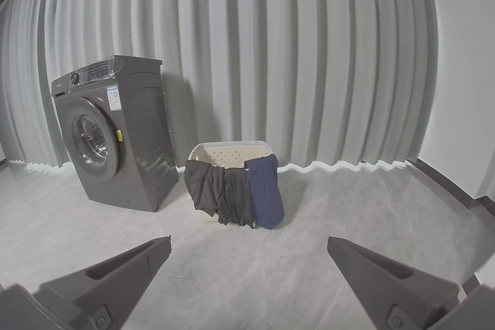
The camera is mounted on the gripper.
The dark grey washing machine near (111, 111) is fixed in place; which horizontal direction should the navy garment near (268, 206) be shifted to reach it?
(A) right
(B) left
B
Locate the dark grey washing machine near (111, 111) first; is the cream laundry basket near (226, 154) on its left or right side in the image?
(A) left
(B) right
B
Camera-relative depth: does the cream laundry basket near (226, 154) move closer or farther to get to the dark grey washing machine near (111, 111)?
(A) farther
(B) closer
B
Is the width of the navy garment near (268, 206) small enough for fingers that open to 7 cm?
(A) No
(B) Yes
A
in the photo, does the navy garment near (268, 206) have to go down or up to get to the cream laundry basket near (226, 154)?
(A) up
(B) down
A
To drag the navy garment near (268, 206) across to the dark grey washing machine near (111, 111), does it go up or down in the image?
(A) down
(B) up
B
